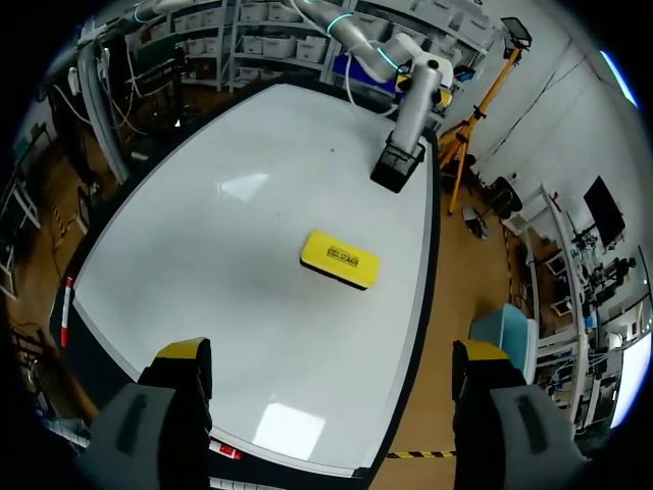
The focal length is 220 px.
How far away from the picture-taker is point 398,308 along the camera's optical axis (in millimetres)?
312

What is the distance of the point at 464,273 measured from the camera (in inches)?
56.36

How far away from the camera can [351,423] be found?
0.218m

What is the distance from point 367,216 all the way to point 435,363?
1162 mm

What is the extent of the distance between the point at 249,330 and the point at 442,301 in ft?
4.418

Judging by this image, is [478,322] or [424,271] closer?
[424,271]

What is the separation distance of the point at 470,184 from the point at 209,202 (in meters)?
2.606

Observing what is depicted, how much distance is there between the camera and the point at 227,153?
1.242ft

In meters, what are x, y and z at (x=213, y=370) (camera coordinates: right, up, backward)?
(-0.149, -0.152, -0.211)

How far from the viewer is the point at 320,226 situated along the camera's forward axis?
0.348 meters

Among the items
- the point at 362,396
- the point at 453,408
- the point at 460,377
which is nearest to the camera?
the point at 460,377

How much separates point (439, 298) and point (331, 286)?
123.5cm

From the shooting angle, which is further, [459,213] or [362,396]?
[459,213]

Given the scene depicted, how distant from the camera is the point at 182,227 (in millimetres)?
286

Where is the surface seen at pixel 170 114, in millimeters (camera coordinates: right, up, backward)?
(-1589, 1332, -1348)

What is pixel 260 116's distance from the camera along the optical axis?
0.463 m

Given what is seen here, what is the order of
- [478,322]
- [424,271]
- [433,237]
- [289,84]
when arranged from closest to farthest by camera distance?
[424,271] → [433,237] → [289,84] → [478,322]

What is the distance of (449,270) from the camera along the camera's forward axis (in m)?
1.406

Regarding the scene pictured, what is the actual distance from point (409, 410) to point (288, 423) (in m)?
1.100

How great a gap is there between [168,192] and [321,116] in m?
0.438

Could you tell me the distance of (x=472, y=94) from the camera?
1416 mm

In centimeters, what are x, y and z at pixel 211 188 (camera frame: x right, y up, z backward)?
(-21.6, 11.1, -33.2)

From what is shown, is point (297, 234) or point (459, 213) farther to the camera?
point (459, 213)
